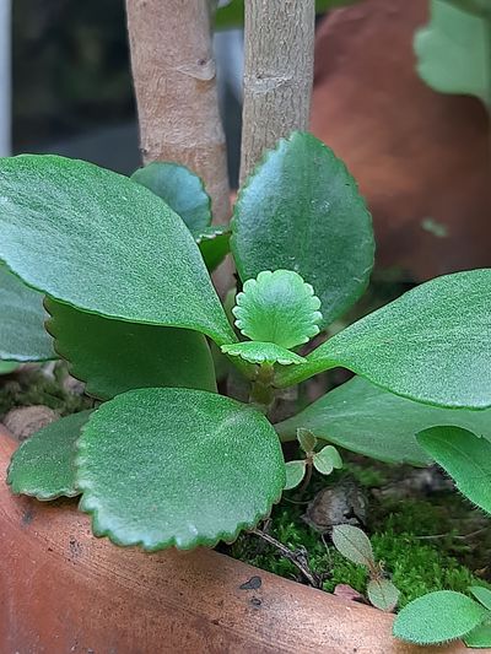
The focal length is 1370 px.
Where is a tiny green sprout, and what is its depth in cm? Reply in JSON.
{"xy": [278, 309], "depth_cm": 34.6}
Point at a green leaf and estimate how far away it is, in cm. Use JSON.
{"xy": [178, 468], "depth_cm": 31.4}
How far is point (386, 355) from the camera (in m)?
0.333
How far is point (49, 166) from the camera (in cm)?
34.0
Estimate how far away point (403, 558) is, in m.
0.363
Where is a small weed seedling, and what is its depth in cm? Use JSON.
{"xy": [366, 558], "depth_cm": 34.8}
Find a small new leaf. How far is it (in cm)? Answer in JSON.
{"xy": [438, 617], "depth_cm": 31.1}
